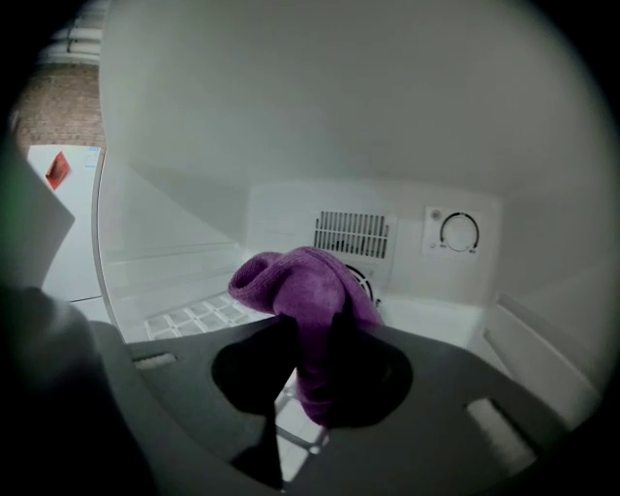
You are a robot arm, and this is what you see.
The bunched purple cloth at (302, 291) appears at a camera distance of 8.8 centimetres.
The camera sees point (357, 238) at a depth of 15.7 centimetres.
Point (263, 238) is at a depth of 21.3 centimetres.
